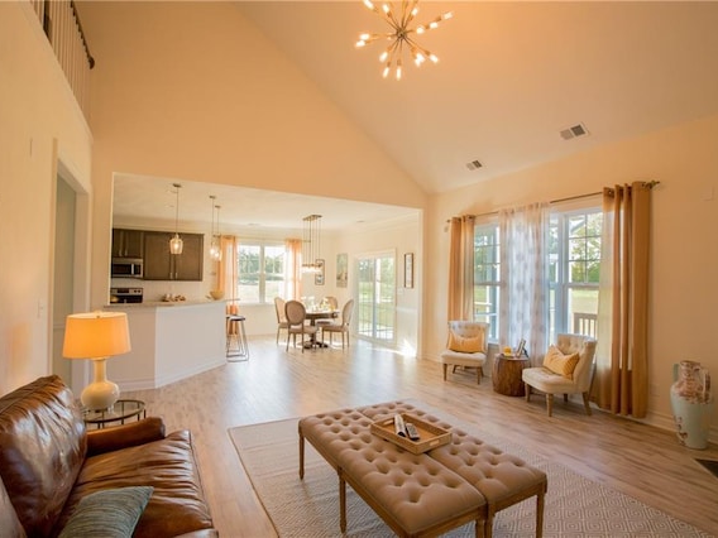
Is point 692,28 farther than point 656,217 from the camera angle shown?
No

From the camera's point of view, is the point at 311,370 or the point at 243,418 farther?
the point at 311,370

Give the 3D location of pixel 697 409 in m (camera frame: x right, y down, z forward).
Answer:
(2.86, 1.19, 3.20)

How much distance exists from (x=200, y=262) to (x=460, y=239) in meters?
5.58

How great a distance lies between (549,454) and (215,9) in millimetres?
6224

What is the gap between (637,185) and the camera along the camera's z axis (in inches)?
150

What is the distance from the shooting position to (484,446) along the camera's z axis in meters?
2.21

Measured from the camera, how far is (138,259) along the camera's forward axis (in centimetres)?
754

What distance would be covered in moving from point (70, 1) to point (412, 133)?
3.97m

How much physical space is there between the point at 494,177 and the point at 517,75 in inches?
68.0

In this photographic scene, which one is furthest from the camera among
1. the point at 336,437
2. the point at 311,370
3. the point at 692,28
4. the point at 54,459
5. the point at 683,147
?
the point at 311,370

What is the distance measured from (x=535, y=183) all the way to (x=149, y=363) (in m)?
5.48

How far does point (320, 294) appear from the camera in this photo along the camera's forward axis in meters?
10.0

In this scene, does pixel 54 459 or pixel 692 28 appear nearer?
pixel 54 459

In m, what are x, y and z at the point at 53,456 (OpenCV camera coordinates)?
(-1.30, 0.80, 1.59)

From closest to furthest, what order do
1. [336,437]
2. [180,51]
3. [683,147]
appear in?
[336,437] < [683,147] < [180,51]

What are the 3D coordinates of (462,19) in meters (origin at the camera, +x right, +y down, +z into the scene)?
(1.02, -2.46, 3.72)

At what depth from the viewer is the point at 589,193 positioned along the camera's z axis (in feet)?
14.1

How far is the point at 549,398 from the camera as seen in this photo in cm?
401

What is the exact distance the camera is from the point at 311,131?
5.48m

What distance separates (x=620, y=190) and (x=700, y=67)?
117 centimetres

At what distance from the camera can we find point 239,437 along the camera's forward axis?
3.34 m

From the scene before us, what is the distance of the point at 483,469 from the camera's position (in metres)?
1.94
